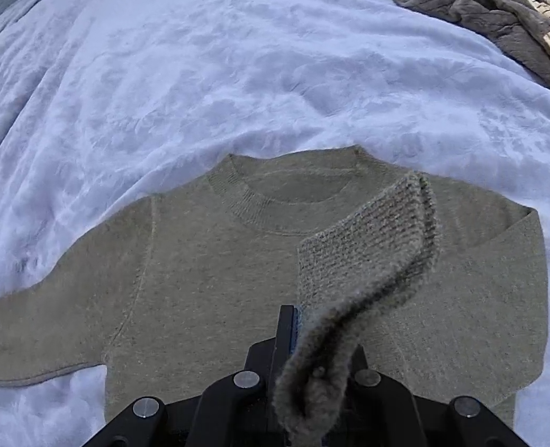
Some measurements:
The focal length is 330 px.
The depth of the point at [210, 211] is 298 millimeters.
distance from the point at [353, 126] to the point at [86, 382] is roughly 386 millimeters
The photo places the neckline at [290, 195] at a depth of 293 millimeters.
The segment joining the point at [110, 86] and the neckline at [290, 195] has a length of 378 millimeters.
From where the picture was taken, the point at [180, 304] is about 273 millimeters away.
